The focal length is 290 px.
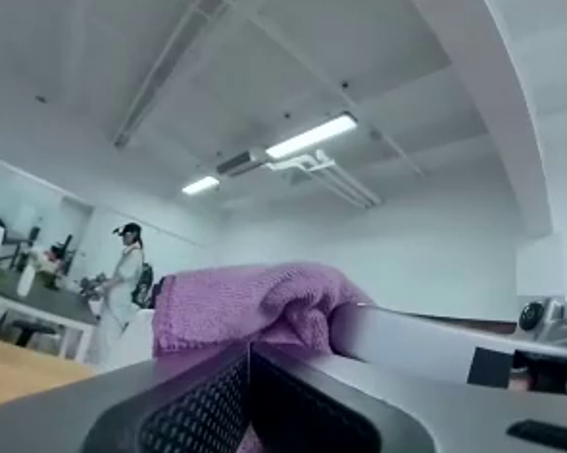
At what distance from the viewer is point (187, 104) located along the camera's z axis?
12.485 ft

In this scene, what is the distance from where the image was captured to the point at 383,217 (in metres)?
3.850

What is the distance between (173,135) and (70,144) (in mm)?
2307

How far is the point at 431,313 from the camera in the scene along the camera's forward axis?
9.910 ft

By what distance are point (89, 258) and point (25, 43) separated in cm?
415.0

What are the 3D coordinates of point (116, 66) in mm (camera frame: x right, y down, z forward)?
(-2281, -2216, 3243)

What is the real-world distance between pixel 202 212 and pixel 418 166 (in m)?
4.673

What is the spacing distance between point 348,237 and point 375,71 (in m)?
2.257

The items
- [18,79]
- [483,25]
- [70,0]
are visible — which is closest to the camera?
[483,25]

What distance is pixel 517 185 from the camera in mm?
1660

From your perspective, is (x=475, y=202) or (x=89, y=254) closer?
(x=475, y=202)

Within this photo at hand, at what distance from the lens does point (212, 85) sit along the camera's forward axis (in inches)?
130.93

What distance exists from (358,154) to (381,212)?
840 millimetres

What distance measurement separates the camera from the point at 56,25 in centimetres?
256.4

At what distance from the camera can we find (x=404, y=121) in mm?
3080

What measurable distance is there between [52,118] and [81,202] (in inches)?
71.81

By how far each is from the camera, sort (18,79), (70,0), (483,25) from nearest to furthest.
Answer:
(483,25), (70,0), (18,79)

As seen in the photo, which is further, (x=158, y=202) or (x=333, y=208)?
(x=158, y=202)

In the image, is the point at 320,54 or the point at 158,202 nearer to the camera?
the point at 320,54

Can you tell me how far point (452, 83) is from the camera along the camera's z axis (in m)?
2.408

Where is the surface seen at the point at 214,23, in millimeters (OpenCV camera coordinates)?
(-610, -1895, 2277)

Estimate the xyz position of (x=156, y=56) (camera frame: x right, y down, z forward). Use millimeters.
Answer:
(-1550, -2122, 3030)

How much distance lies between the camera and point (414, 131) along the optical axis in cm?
317.4
